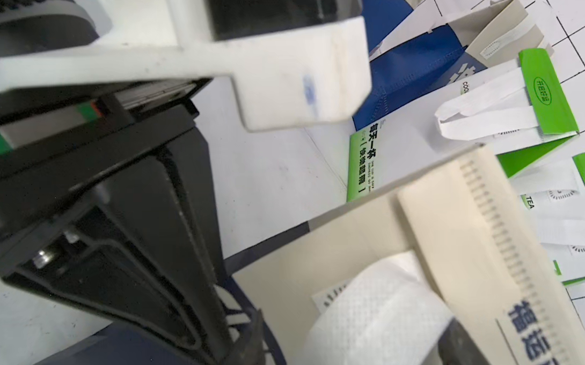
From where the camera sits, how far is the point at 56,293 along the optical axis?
152 mm

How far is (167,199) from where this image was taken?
0.432 feet

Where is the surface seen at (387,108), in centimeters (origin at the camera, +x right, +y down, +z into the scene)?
(14.4, -10.4, 51.5)

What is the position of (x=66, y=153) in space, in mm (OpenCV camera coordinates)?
(-60, -8, 110)

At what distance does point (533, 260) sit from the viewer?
0.090 m

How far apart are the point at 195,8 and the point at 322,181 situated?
1.271ft

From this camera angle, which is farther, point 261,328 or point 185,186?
point 185,186

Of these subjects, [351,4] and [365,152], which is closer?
[351,4]

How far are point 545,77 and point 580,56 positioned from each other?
0.236 meters

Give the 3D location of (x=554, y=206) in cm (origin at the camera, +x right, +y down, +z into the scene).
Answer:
(29.1, 2.5, 36.2)

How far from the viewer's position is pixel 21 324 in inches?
10.22

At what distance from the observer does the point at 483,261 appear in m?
0.092

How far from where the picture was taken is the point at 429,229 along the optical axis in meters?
0.093

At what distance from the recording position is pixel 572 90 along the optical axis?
0.480m

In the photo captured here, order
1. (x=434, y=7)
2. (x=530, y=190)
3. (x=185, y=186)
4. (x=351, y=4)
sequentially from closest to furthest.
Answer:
(x=351, y=4)
(x=185, y=186)
(x=530, y=190)
(x=434, y=7)

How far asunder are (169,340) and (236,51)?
11.9 cm

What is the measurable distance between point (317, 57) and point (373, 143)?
1.334ft

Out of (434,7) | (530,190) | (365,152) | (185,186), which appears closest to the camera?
(185,186)

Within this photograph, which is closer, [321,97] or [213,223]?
[321,97]

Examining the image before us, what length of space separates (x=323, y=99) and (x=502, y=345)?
0.075m

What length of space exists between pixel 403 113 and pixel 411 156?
72 mm

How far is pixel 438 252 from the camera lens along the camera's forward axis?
0.092 meters

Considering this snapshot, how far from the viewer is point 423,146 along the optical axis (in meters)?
0.395
